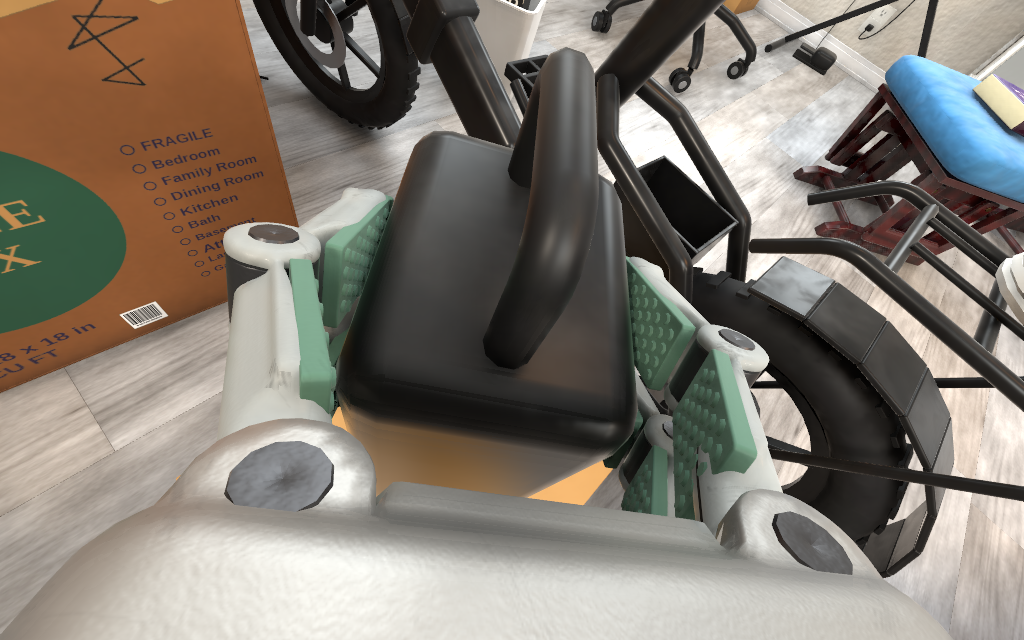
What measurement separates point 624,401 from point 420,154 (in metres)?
0.091

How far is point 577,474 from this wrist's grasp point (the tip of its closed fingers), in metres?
0.328

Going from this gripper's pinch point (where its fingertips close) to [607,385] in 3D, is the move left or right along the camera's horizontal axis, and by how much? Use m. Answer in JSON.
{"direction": "right", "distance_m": 0.028}

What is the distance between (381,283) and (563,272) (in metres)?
0.049

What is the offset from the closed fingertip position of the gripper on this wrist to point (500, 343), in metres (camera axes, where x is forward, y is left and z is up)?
(-0.045, -0.003, -0.006)

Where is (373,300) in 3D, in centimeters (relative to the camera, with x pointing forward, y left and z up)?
(9.4, 3.2, 0.4)

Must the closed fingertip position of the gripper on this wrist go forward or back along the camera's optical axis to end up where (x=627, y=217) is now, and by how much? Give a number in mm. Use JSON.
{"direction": "forward", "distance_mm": 305}

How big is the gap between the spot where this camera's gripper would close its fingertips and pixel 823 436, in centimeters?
44.7

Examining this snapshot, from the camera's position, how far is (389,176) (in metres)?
0.890

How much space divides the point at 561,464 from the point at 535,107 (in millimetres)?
91

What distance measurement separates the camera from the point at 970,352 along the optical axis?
0.252 m

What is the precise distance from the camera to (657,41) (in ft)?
1.166

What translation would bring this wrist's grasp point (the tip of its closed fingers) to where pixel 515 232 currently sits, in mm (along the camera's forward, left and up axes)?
(-17, -6, 23)

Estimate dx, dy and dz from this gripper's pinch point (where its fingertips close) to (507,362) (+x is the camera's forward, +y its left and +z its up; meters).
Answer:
(-0.041, -0.004, -0.011)

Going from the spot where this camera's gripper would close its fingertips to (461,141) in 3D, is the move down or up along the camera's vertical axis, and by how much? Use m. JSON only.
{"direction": "up", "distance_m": 0.053}

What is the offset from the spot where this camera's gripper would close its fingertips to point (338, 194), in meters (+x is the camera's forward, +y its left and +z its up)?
(0.701, 0.346, 0.253)

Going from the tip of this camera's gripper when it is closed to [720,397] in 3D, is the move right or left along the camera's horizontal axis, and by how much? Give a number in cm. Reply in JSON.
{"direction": "right", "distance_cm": 4.3}

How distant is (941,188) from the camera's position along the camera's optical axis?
101.7cm

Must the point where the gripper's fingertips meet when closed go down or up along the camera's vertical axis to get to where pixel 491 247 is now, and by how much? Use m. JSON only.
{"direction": "up", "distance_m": 0.018}

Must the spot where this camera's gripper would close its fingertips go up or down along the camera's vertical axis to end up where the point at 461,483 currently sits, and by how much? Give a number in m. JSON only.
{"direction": "down", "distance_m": 0.057}
